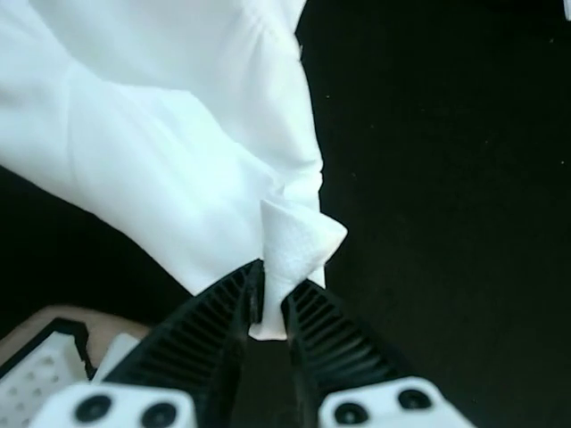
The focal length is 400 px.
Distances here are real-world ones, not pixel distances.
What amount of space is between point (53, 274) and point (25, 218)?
2.9 cm

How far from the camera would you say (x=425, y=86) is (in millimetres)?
200

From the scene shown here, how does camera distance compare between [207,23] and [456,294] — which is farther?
[456,294]

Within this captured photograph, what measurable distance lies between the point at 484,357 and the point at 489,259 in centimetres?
6.1

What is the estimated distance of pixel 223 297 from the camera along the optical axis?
0.373 feet

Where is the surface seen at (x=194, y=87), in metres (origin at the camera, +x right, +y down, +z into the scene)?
(-0.043, -0.053, 0.170)

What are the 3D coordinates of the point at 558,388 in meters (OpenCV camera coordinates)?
(0.165, 0.109, 0.252)

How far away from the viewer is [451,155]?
21.1 cm

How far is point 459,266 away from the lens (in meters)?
0.226

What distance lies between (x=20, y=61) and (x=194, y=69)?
0.066 m

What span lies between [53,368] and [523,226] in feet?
0.835

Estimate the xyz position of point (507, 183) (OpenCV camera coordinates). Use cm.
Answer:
(11.5, -1.7, 22.0)

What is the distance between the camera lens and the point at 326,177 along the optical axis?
0.201m

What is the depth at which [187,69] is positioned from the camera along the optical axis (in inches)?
6.62

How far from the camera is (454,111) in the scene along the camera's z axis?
20.6 centimetres

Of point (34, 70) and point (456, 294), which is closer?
point (34, 70)

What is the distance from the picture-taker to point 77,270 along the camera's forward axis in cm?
19.1

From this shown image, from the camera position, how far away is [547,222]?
22.9cm

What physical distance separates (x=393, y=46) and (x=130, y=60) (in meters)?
0.119

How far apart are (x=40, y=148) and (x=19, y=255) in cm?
5.6
